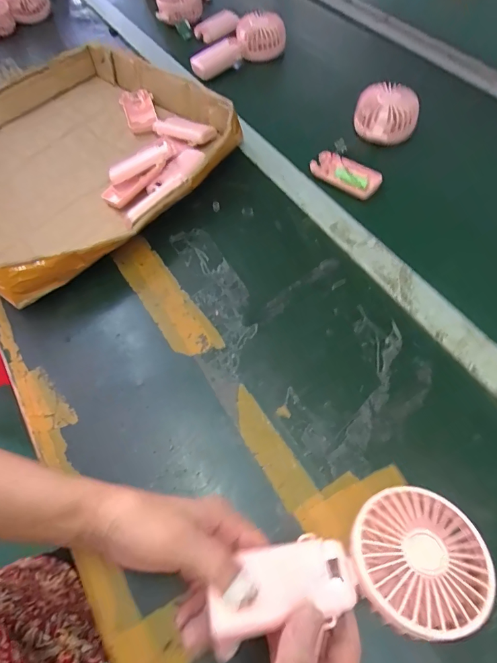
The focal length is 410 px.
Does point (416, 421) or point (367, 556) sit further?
point (416, 421)

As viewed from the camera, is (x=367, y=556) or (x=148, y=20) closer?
(x=367, y=556)

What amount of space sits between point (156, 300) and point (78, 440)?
17.1cm

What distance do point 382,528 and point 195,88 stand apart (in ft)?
2.069

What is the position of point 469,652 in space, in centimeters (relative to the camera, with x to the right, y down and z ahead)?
(16.1, 23.4, 29.7)

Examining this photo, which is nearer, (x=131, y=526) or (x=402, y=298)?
(x=131, y=526)

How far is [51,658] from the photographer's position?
1.012ft

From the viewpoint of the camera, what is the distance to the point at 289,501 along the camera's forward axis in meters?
0.355

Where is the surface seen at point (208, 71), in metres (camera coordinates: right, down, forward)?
(-0.074, -0.482, 0.756)

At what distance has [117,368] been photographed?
1.418 ft

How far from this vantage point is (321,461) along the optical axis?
370 mm

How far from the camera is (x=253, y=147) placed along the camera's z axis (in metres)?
0.621

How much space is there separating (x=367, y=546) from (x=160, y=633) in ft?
0.572

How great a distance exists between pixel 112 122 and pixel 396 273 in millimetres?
512

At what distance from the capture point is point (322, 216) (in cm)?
52.7

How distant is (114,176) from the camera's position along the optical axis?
55.9 cm

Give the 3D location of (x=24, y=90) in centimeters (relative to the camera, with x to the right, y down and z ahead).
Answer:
(-37.0, -39.7, 67.3)

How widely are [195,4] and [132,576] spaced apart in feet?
3.469

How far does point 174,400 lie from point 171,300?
0.122 metres

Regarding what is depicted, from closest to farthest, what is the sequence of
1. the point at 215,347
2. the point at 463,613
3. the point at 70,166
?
the point at 463,613
the point at 215,347
the point at 70,166

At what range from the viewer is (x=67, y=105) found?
68.2 cm

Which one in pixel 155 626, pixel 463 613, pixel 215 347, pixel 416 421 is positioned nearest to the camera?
pixel 463 613

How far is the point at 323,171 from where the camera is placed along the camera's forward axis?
58.0 cm
